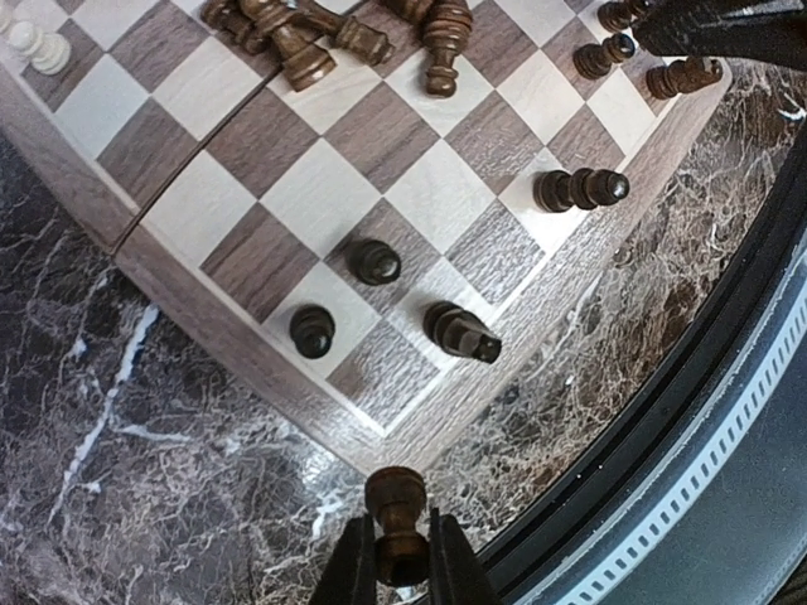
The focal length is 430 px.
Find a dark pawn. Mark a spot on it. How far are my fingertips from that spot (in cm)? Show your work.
Where the fingertips would meet: at (403, 533), depth ≈ 9.2 cm
Dark pawn: at (312, 328), depth ≈ 12.4 cm
Ahead = object depth - fingertip depth = 12.4 - 9.2 = 3.2 cm
Right of the fingertips ≈ -2.6 cm
Down from the fingertips ≈ -4.7 cm
Total distance = √(ahead² + right² + down²) = √(3.2² + (-2.6)² + (-4.7)²) = 6.3 cm
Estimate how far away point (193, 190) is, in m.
0.133
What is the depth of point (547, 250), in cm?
16.2
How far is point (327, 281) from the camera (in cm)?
14.7
